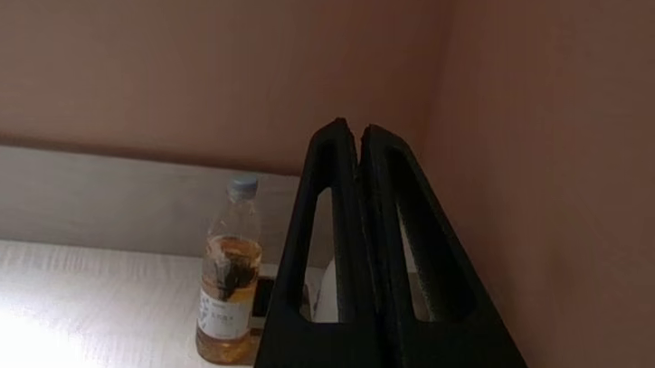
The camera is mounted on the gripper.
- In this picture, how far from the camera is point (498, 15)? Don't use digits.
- sixty-two centimetres
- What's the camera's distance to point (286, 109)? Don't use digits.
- eighty-one centimetres
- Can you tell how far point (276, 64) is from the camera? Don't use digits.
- seventy-eight centimetres
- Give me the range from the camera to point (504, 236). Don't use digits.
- fifty-seven centimetres
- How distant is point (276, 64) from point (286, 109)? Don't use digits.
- seven centimetres
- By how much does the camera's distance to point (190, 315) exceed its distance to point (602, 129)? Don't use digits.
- thirty-two centimetres
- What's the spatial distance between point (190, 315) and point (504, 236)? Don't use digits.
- forty-one centimetres
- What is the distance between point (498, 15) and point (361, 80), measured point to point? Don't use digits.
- twenty-three centimetres
